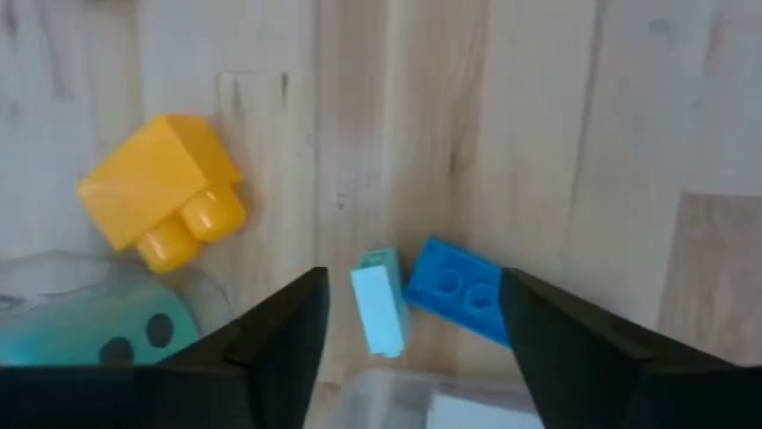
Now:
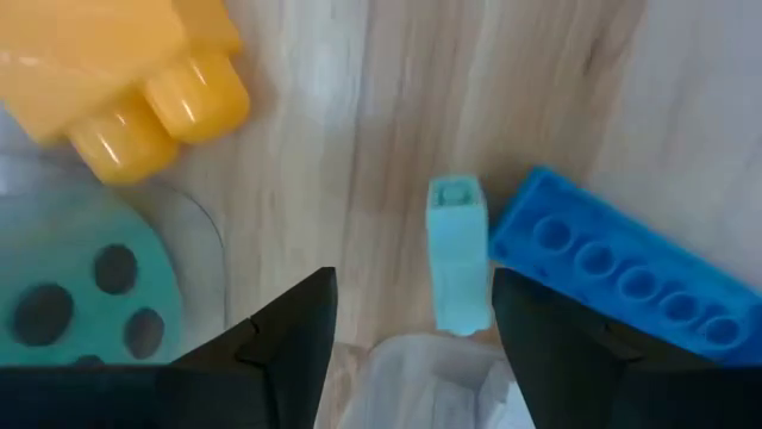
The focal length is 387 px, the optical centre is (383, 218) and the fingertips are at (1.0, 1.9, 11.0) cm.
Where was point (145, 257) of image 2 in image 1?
[178, 322]
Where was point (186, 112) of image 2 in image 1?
[205, 224]
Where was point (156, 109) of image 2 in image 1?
[187, 223]
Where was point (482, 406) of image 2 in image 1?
[425, 422]
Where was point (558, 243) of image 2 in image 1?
[452, 288]
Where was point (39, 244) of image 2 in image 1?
[115, 313]
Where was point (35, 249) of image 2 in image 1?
[113, 316]
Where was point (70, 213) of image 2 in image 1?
[132, 294]
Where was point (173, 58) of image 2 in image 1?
[197, 193]
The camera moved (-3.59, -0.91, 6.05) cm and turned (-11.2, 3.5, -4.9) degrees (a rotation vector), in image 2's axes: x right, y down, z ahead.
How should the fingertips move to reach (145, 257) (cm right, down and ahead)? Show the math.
Match in image 1: (178, 322)
Lens distortion: small
With the camera's turn undone = (178, 322) rotated by (11.2, -3.5, 4.9) degrees = (148, 227)
Shift in y = 227 - 257 = -30 px
Pixels from centre = 227 - 218 = 9 px
Depth = (focal length · move down - pixels from centre · move ahead) / shift = (387 · (-0.91) - 9 · 6.05) / (-30) = (-352.17 - 54.45) / (-30) = -406.62 / (-30) = 13.6 cm
Right of the camera = (x - centre x) · depth / focal length = (145 - 383) · 13.6 / 387 = -8.4 cm
Down from the camera = (y - centre y) · depth / focal length = (257 - 218) · 13.6 / 387 = 1.4 cm
Offset = (right, down, depth) - fingertips = (-8.4, 1.4, 13.6) - (1.0, 1.9, 11.0) = (-9.4, -0.5, 2.6) cm
Between the fingers? no
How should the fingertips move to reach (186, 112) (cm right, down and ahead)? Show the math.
Match in image 1: (205, 224)
Lens distortion: small
With the camera's turn undone = (205, 224) rotated by (11.2, -3.5, 4.9) degrees = (175, 129)
Shift in y = 129 - 112 = 17 px
Pixels from centre = 129 - 218 = -89 px
Depth = (focal length · move down - pixels from centre · move ahead) / shift = (387 · (-0.91) - (-89) · 6.05) / 17 = (-352.17 - (-538.45)) / 17 = 186.28 / 17 = 11.0 cm
Right of the camera = (x - centre x) · depth / focal length = (186 - 383) · 11.0 / 387 = -5.6 cm
Down from the camera = (y - centre y) · depth / focal length = (112 - 218) · 11.0 / 387 = -3.0 cm
Offset = (right, down, depth) - fingertips = (-5.6, -3.0, 11.0) - (1.0, 1.9, 11.0) = (-6.6, -4.9, 0.0) cm
Between the fingers? no
